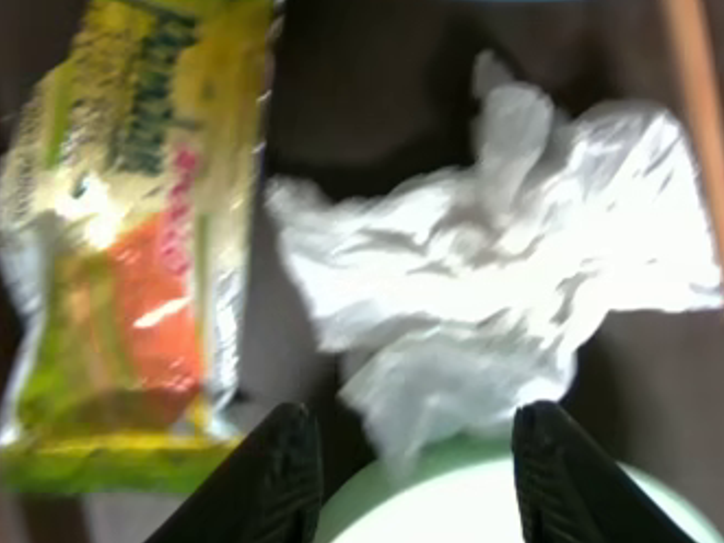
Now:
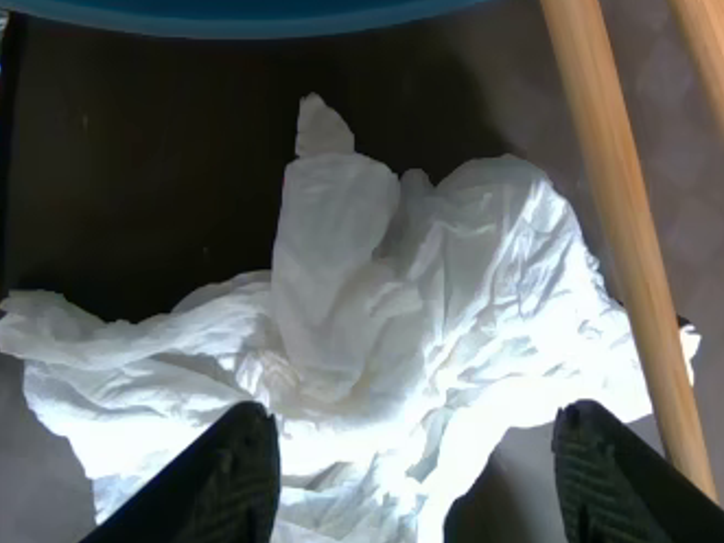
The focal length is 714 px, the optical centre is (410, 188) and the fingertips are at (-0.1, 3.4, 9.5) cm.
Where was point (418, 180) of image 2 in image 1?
[562, 114]
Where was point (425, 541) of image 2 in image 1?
[562, 366]
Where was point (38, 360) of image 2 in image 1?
[291, 226]
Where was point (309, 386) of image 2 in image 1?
[494, 245]
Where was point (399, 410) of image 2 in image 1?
[547, 273]
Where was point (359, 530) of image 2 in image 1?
[516, 355]
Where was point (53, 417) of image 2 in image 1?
[298, 266]
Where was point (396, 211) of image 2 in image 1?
[556, 130]
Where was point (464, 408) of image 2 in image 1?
[590, 279]
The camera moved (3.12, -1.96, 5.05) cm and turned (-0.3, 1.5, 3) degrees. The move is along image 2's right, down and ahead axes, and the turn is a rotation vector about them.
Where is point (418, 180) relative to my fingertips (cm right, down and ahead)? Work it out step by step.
Same point in image 1: (562, 114)
Lens distortion: small
With the camera's turn undone = (562, 114) rotated by (0.3, -1.5, -3) degrees = (539, 103)
Parallax in x = 539 − 418 = 121 px
Pixels from centre = 539 − 410 = 129 px
Depth = (focal length × move right − pixels from centre × move ahead) ÷ parallax = (714 × 3.12 − 129 × 5.05) ÷ 121 = (2227.68 − 651.45) ÷ 121 = 1576.23 ÷ 121 = 13.0 cm
Right of the camera = (x − centre x) × depth ÷ focal length = (418 − 410) × 13.0 ÷ 714 = 0.1 cm
Down from the camera = (y − centre y) × depth ÷ focal length = (180 − 188) × 13.0 ÷ 714 = -0.1 cm
From the fingertips = (right, down, depth) − fingertips = (0.1, -0.1, 13.0) − (-0.1, 3.4, 9.5) = (0.2, -3.5, 3.5) cm
Between the fingers? no
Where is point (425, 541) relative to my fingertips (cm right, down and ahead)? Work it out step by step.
Same point in image 1: (562, 366)
Lens distortion: small
With the camera's turn undone = (562, 366) rotated by (0.3, -1.5, -3) degrees = (551, 353)
Parallax in y = 353 − 541 = -188 px
Pixels from centre = 353 − 188 = 165 px
Depth = (focal length × move down − pixels from centre × move ahead) ÷ parallax = (714 × (-1.96) − 165 × 5.05) ÷ (-188) = (-1399.44 − 833.25) ÷ (-188) = -2232.69 ÷ (-188) = 11.9 cm
Right of the camera = (x − centre x) × depth ÷ focal length = (425 − 410) × 11.9 ÷ 714 = 0.2 cm
Down from the camera = (y − centre y) × depth ÷ focal length = (541 − 188) × 11.9 ÷ 714 = 5.9 cm
From the fingertips = (right, down, depth) − fingertips = (0.2, 5.9, 11.9) − (-0.1, 3.4, 9.5) = (0.3, 2.5, 2.4) cm
Between the fingers? no
